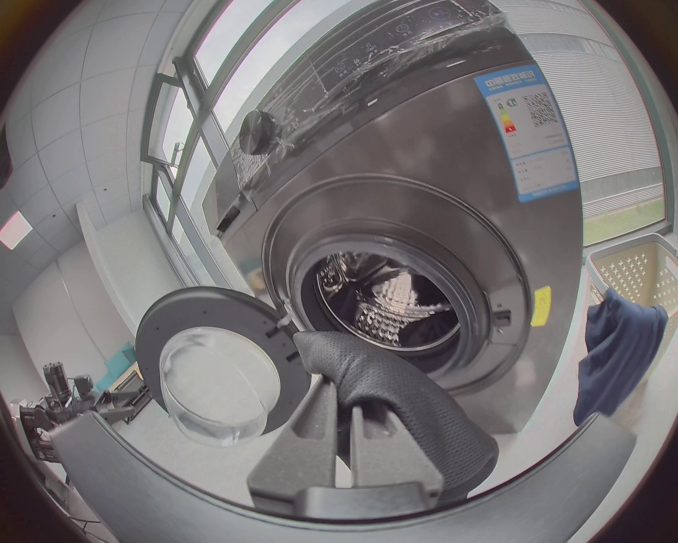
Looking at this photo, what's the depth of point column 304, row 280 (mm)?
327 mm
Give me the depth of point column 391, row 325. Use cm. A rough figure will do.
58 cm
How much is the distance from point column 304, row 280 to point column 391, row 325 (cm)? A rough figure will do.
38 cm
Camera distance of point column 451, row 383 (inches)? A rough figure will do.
11 in
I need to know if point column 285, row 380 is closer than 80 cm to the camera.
yes
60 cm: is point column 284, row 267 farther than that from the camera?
no
